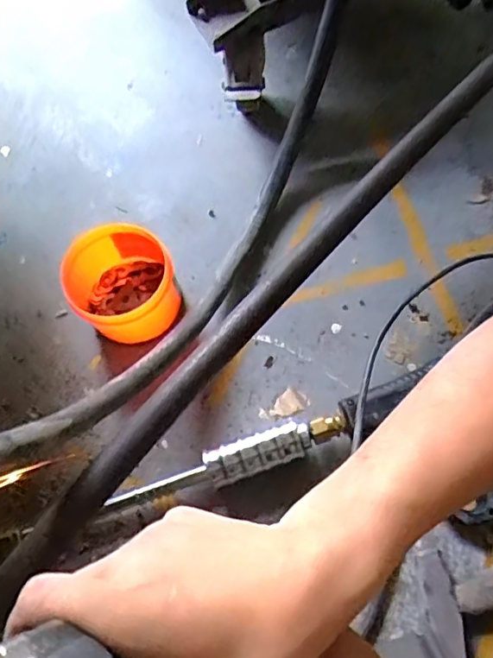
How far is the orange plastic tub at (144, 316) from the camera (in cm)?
62.2
